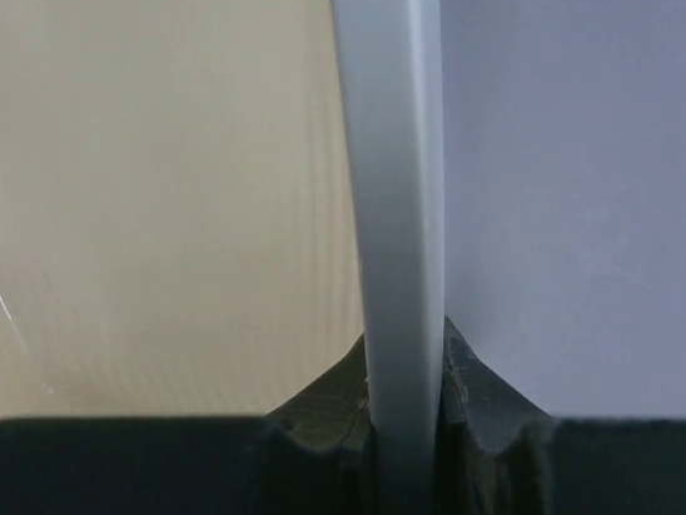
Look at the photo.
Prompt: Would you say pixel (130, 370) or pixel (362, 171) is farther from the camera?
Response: pixel (130, 370)

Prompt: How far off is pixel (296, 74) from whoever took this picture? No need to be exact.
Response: 24 centimeters

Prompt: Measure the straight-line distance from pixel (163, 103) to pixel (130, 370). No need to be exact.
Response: 16 centimeters

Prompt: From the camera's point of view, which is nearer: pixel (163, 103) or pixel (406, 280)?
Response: pixel (406, 280)

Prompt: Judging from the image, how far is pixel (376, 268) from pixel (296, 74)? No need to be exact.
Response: 18 centimeters

